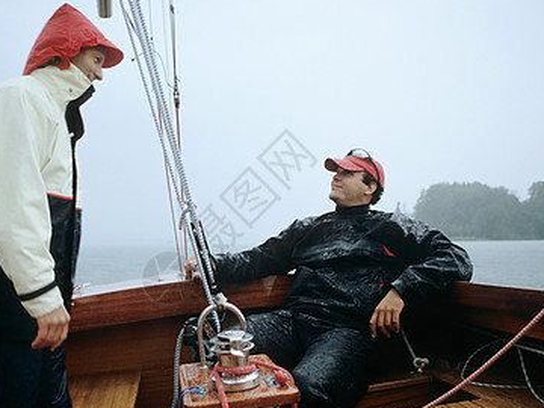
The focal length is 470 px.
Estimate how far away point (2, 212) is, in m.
1.09
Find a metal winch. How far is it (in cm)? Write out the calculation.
Pixel: (230, 351)
Opposite edges: (216, 299), (242, 390)
Size in the image = √((242 - 216)² + (390 - 299)²) = 95 px
True size ≈ 22.2 cm
Depth = focal length · true size / size in the image = 470 · 22.2 / 95 = 109.8 cm
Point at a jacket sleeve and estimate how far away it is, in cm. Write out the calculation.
Pixel: (17, 192)
Opposite edges: (2, 89), (35, 316)
Size in the image = √((35 - 2)² + (316 - 89)²) = 229 px
True size ≈ 54.6 cm
Depth = focal length · true size / size in the image = 470 · 54.6 / 229 = 112.1 cm
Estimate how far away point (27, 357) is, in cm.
125.9
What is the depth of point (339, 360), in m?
1.63
